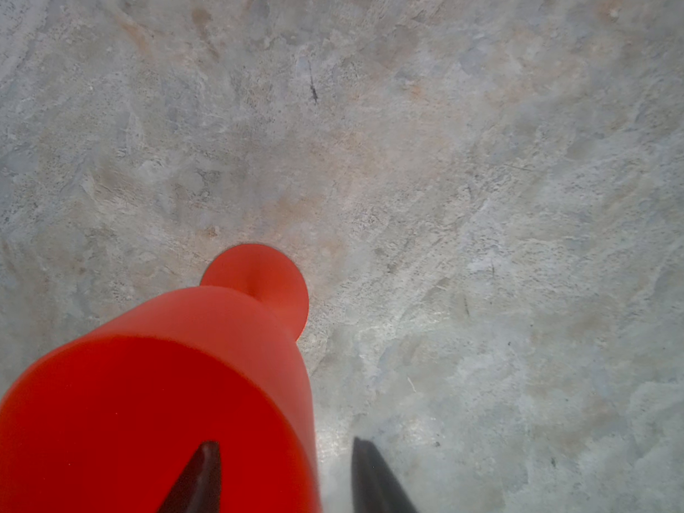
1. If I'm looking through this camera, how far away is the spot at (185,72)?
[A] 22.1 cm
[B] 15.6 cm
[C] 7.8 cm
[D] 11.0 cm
A
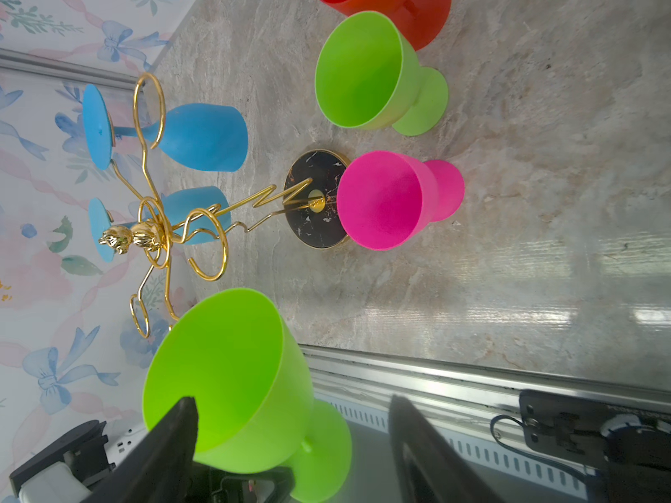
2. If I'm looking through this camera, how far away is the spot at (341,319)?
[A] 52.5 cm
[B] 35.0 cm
A
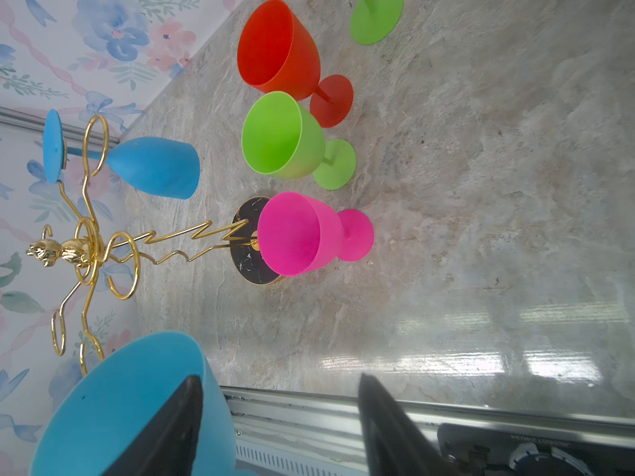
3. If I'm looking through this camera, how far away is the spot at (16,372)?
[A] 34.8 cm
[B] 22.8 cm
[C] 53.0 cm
C
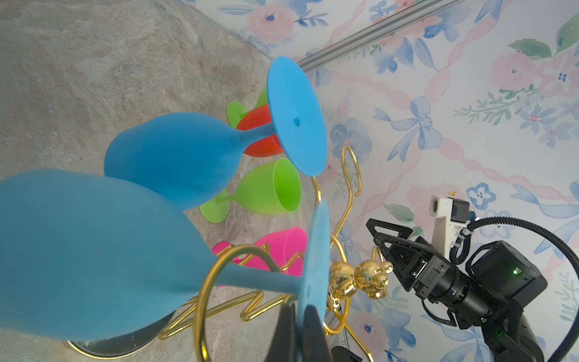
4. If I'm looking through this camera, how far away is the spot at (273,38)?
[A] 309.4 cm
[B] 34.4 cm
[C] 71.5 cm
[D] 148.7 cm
C
